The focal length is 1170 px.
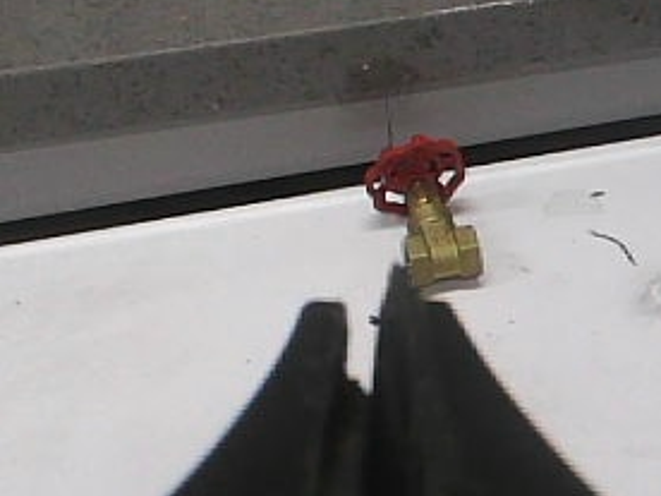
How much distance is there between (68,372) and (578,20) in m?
0.306

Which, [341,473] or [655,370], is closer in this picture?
[341,473]

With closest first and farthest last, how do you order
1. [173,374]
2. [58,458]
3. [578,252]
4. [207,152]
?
[58,458] → [173,374] → [578,252] → [207,152]

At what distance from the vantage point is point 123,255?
1.984 feet

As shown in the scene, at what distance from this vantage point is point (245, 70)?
589 mm

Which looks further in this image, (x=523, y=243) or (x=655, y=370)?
(x=523, y=243)

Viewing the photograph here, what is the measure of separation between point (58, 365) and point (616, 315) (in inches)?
9.88

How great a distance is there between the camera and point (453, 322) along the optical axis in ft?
0.391

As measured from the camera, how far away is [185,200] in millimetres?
639

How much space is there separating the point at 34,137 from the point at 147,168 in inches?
2.33

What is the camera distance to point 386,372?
0.123m

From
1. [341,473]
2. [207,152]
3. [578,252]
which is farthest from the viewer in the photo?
[207,152]

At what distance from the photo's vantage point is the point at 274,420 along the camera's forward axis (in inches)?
3.94

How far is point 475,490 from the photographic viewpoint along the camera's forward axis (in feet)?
0.285

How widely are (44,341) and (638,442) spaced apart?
0.268 meters

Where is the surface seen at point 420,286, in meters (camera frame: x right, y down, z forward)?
(0.042, 0.018, 0.552)

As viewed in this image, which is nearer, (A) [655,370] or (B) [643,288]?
(A) [655,370]

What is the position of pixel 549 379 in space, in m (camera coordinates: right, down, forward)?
(0.093, 0.055, 0.503)

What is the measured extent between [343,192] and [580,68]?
0.145m

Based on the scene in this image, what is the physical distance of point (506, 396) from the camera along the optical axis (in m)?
0.105

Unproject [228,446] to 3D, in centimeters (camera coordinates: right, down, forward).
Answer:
(-0.8, 1.5, 9.5)

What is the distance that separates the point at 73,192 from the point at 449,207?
19.6 centimetres

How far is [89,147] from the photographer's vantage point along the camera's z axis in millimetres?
604
